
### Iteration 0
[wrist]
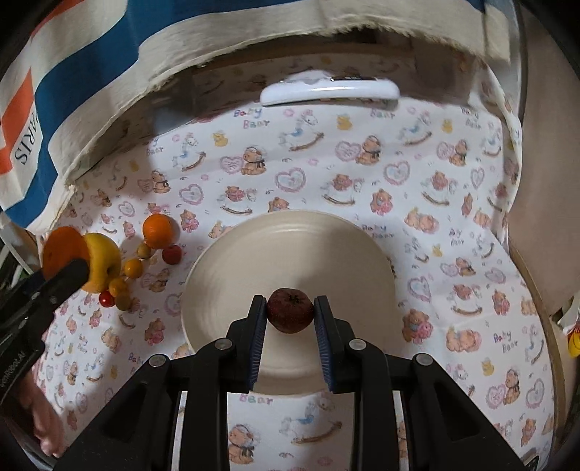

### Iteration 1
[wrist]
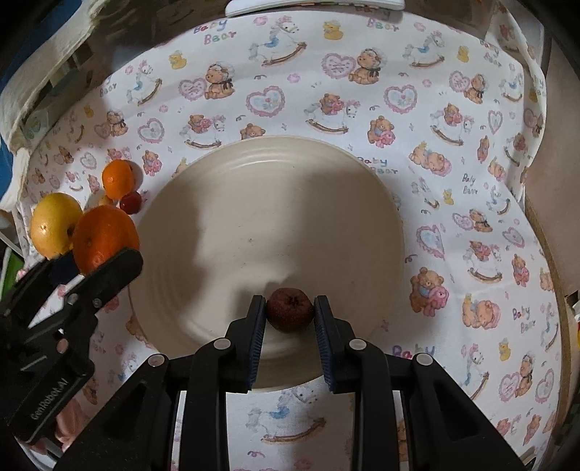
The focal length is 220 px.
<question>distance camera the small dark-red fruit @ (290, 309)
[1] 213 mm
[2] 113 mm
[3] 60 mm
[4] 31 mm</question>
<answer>2</answer>
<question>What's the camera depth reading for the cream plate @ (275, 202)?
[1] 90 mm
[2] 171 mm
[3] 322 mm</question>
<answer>2</answer>
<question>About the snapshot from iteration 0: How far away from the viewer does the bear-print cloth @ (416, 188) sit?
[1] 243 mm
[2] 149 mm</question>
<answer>1</answer>
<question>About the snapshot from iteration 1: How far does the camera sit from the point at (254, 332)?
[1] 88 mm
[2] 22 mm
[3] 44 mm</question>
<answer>1</answer>
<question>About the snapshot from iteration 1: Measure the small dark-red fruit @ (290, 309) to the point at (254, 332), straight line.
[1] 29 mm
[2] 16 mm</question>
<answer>1</answer>
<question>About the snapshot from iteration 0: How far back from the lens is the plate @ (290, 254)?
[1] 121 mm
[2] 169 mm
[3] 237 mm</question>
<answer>3</answer>
